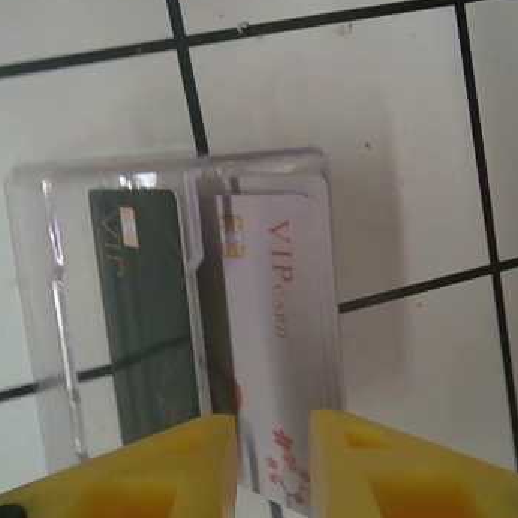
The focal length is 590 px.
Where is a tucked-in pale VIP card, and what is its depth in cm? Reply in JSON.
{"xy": [268, 241], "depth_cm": 14.8}
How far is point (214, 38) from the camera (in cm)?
19.1
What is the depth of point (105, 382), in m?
0.195
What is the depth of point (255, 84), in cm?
19.6
